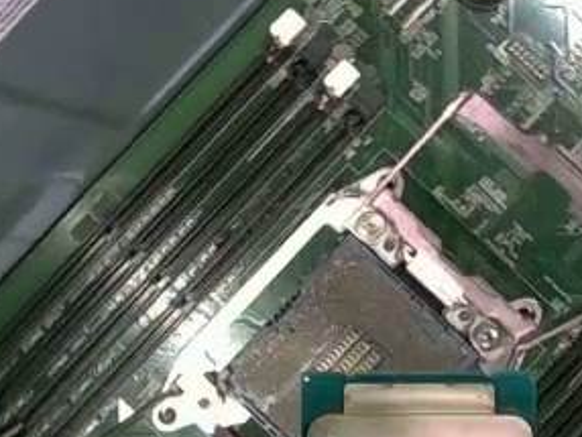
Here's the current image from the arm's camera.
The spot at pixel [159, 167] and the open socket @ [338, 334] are 71 millimeters apart.
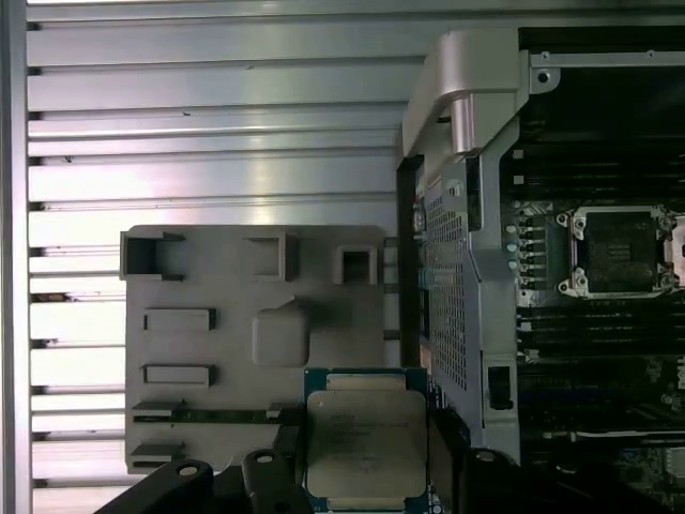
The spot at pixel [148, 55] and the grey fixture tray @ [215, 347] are 260 millimeters apart.
